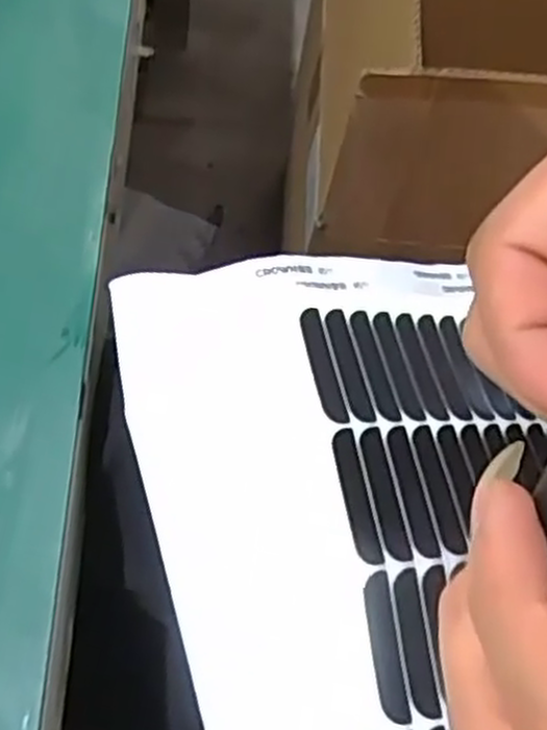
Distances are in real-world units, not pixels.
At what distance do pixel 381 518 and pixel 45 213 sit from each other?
0.137 m

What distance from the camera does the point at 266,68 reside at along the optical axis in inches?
47.48

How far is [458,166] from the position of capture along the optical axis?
626mm

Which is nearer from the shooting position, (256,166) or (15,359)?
(15,359)

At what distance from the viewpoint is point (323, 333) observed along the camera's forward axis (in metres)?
0.256

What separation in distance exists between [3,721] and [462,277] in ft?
0.718

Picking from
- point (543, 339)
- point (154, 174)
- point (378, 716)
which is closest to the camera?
point (543, 339)

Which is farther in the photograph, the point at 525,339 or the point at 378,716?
the point at 378,716

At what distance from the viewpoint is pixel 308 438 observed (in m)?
0.240

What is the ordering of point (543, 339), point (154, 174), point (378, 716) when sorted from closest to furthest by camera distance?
1. point (543, 339)
2. point (378, 716)
3. point (154, 174)

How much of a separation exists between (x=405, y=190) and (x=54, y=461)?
0.470 meters

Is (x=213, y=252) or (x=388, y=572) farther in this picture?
(x=213, y=252)

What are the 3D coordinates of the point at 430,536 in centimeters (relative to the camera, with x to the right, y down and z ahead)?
(4.3, 4.7, 24.1)

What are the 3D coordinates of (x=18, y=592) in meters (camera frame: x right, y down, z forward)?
(-0.065, 0.058, 0.208)

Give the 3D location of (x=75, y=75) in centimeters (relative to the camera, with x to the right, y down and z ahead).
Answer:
(-7.0, -10.3, 27.9)

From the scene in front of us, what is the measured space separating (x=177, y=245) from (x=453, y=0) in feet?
1.526

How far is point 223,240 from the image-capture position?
1.144 m

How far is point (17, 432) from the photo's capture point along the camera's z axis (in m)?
0.222

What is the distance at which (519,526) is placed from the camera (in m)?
0.150

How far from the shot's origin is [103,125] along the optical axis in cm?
26.8

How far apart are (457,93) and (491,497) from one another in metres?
0.404

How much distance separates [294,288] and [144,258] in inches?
33.77

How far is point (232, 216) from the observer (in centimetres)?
113.5
